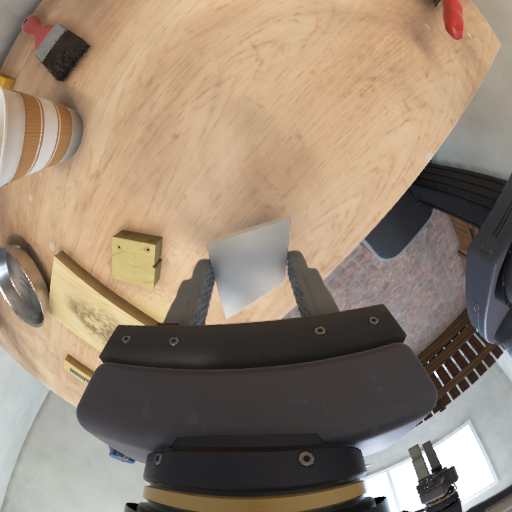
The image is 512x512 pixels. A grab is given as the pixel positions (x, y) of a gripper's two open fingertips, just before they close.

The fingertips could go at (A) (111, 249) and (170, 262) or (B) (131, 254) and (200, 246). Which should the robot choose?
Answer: A

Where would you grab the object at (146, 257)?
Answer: [[137, 219], [143, 288]]

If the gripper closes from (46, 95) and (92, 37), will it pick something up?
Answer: No

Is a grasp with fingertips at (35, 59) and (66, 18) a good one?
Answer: Yes

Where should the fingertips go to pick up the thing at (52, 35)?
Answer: [[35, 64], [69, 18]]

